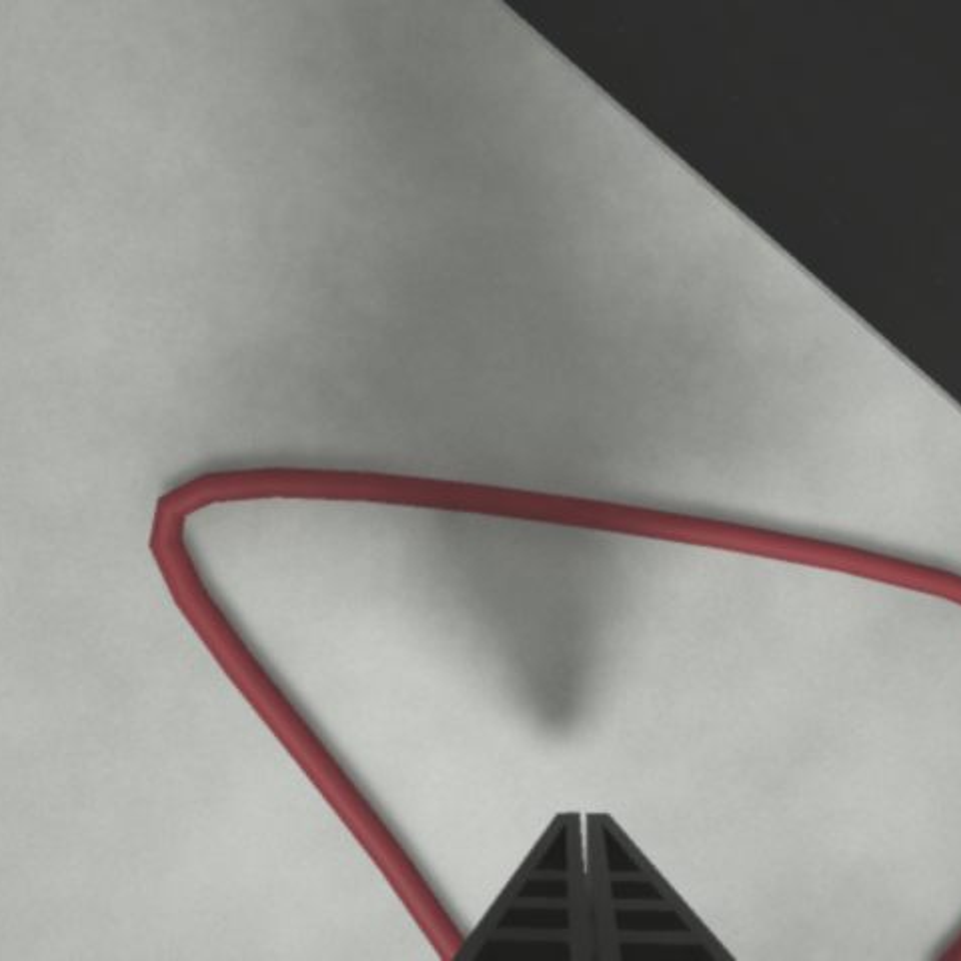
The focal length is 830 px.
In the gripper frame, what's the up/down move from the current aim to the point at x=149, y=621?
3.2 centimetres up.
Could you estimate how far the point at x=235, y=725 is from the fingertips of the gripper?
6.3 centimetres.
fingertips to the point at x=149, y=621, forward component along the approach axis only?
1.2 centimetres.
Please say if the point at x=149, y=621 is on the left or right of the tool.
Left.
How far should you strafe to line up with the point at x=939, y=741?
7.0 centimetres right.
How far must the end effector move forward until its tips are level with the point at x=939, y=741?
3.4 centimetres.
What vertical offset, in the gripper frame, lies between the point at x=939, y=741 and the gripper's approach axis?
0.4 centimetres up.
